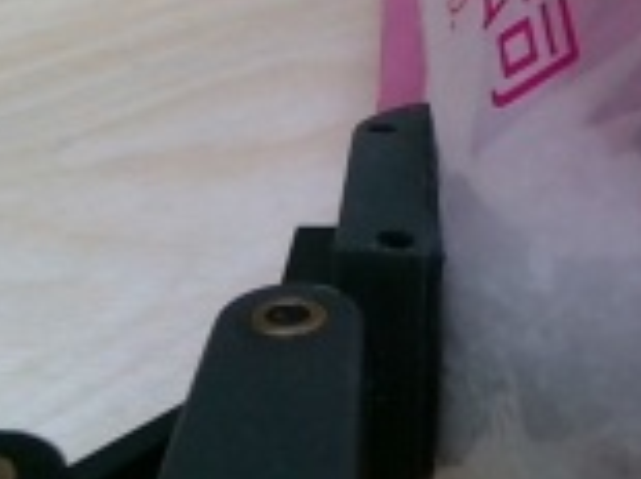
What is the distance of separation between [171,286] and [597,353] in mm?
94

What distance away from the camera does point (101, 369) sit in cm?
14.4

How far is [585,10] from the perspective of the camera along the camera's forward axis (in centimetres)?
7.9

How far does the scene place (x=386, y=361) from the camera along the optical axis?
0.086 metres

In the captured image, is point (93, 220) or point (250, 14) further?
point (250, 14)

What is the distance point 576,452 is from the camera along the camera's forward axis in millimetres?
70

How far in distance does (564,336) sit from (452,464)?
0.021m

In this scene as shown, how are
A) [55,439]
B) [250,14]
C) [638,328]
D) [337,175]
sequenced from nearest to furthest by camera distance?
[638,328]
[55,439]
[337,175]
[250,14]

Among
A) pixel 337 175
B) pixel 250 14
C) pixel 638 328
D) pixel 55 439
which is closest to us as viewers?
pixel 638 328

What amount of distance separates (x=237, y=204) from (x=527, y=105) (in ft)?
0.273

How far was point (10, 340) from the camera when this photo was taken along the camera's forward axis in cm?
14.6

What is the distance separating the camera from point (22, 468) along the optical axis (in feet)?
0.218

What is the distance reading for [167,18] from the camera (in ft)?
0.594

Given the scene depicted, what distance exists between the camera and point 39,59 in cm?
17.5

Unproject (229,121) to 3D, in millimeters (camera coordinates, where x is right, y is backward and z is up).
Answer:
(-16, -168, 22)

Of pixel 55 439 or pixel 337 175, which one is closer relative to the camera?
pixel 55 439

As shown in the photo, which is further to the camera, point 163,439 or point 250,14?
point 250,14

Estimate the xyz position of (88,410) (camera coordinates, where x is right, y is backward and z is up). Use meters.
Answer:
(-0.034, -0.140, -0.025)

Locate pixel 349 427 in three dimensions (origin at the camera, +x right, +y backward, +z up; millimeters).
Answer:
(2, -65, -13)

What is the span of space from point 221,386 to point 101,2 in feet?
0.432

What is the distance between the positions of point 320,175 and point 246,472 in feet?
0.341

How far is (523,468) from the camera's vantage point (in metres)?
0.076
